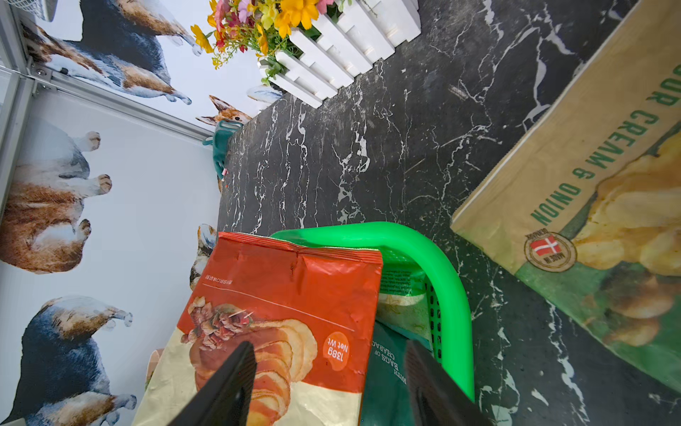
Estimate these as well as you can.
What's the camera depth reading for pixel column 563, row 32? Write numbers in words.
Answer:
Two hundred eight millimetres
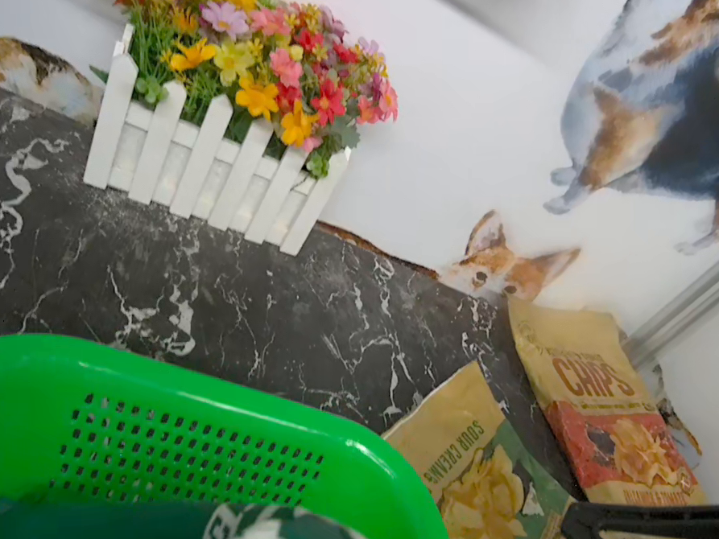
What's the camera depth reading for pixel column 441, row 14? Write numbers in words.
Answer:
Four hundred ninety-six millimetres
